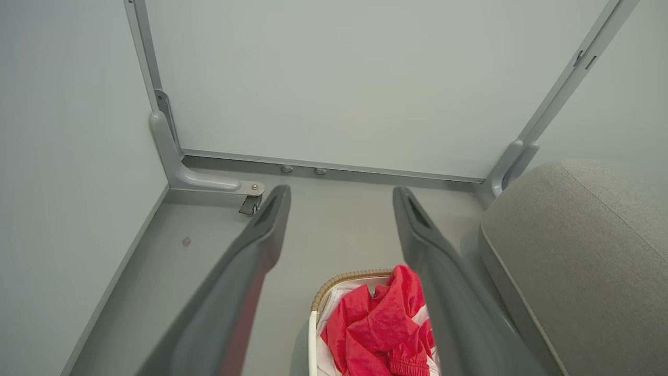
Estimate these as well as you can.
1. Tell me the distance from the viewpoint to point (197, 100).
~58.4 centimeters
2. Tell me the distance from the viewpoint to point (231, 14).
~48.2 centimeters
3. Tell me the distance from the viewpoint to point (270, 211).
~8.9 centimeters
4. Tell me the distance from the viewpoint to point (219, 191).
~59.3 centimeters
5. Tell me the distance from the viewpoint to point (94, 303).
~35.5 centimeters
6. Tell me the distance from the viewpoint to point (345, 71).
~57.8 centimeters
